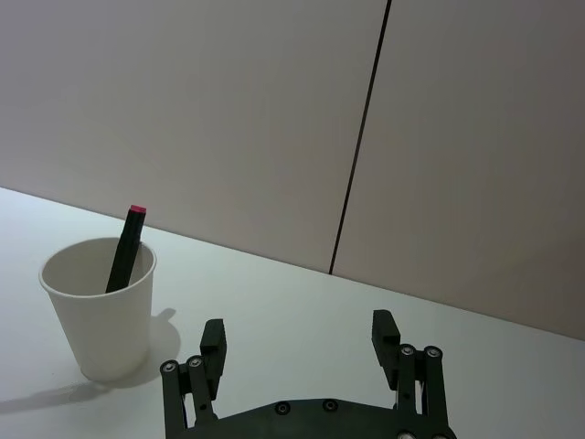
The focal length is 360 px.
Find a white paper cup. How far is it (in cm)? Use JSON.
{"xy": [104, 325], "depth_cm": 29.2}
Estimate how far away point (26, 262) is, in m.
0.468
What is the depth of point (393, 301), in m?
0.495
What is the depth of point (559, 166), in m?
0.379
